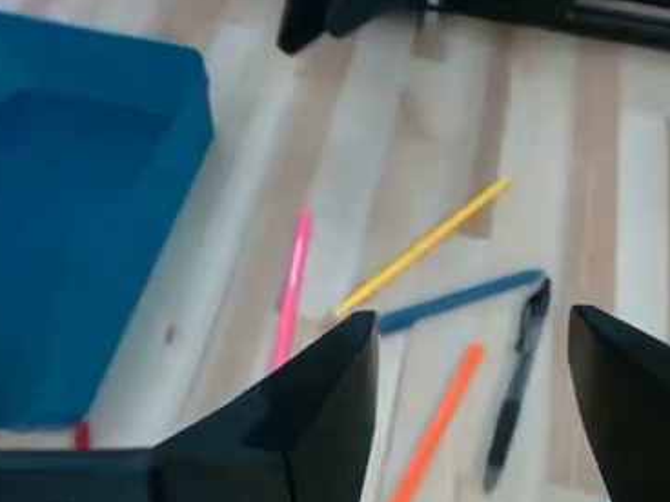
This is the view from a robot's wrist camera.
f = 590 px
> If the wrist turned the camera toward the black pen at pixel (x=532, y=315), would it be turning right or left?
(1) left (2) right
2
> When the blue pencil at pixel (x=403, y=317) and the black pen at pixel (x=532, y=315) are slid together sideways, which edge of the blue pencil at pixel (x=403, y=317) makes contact, right or left?
(1) right (2) left
1
